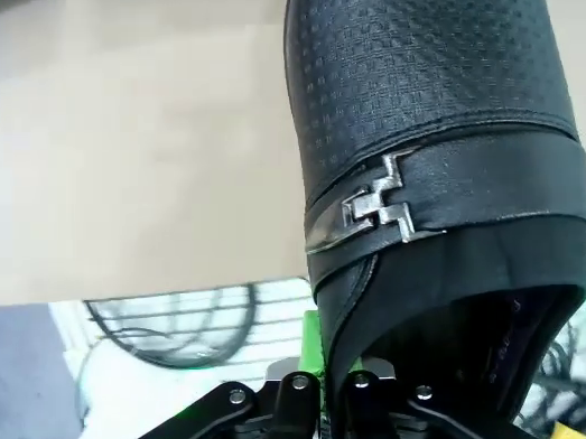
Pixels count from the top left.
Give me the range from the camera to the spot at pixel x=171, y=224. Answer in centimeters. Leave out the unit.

34.2

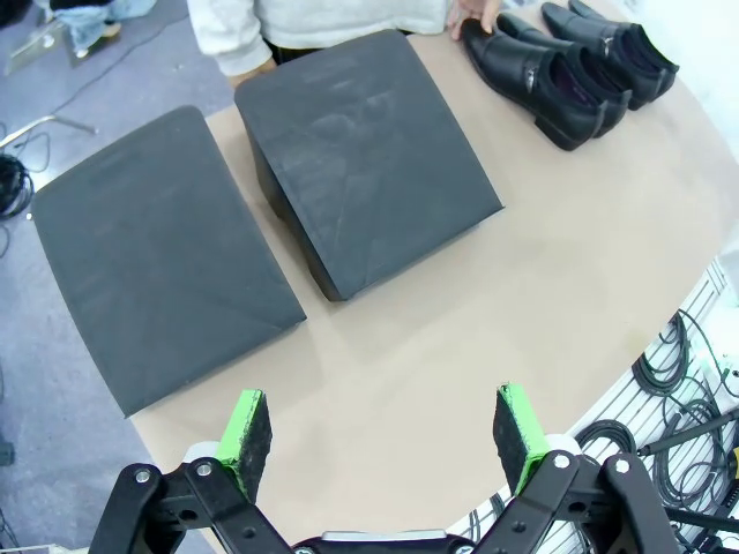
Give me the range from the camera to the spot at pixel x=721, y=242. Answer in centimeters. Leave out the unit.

57.4

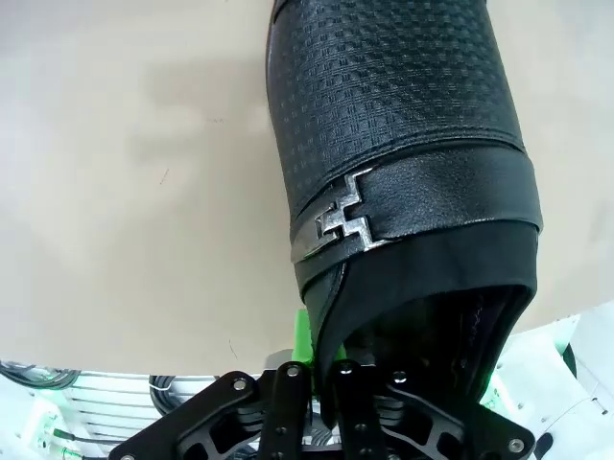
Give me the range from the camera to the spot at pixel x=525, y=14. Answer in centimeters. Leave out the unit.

13.7

